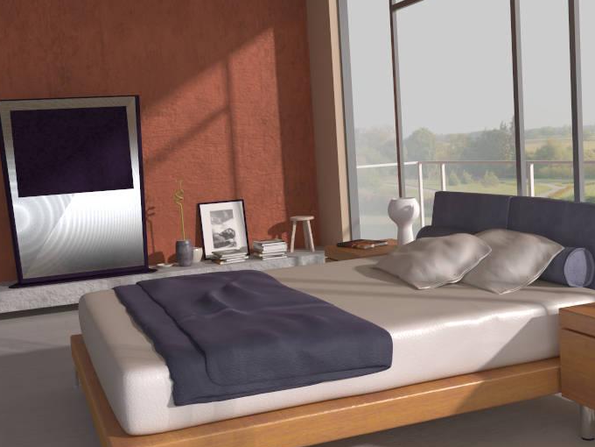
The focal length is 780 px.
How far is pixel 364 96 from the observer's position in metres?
24.5

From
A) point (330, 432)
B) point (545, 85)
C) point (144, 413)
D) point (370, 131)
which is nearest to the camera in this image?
point (144, 413)

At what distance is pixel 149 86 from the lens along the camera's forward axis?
24.0ft

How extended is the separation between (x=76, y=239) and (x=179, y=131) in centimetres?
147

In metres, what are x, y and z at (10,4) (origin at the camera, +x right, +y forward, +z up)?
(-2.52, 6.86, 1.92)

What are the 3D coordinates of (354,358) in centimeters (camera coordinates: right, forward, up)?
(22, 302, -52)

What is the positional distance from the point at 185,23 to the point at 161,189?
160 cm

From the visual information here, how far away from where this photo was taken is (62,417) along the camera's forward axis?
4.04m

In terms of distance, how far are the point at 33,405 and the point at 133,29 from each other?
4074 millimetres

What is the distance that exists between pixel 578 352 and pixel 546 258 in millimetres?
651

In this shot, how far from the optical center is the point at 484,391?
322cm

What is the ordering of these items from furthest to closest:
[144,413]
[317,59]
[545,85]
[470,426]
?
[545,85] > [317,59] > [470,426] > [144,413]

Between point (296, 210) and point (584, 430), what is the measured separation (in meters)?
4.91

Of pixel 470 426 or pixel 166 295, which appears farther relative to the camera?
pixel 166 295

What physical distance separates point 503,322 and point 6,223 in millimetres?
5078

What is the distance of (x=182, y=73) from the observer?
7.42 m

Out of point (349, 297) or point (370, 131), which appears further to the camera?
point (370, 131)

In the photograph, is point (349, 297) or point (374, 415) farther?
point (349, 297)

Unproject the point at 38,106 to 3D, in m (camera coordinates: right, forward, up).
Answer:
(-2.21, 6.63, 0.99)

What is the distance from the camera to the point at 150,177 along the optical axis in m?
7.39

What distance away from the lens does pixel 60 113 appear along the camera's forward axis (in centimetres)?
669

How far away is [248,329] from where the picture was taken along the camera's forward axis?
3.10 m

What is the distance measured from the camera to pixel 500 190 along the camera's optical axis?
23.4 m
